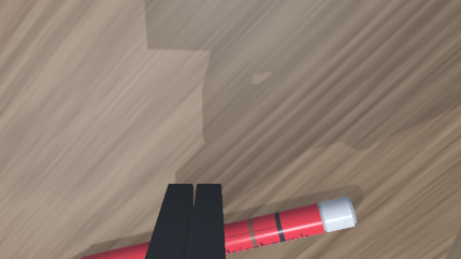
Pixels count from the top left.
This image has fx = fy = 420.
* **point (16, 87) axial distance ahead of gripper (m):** 0.005
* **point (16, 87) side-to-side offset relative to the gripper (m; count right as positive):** -0.052
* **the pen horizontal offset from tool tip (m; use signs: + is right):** +0.013
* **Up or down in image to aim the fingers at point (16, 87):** up
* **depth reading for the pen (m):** 0.134
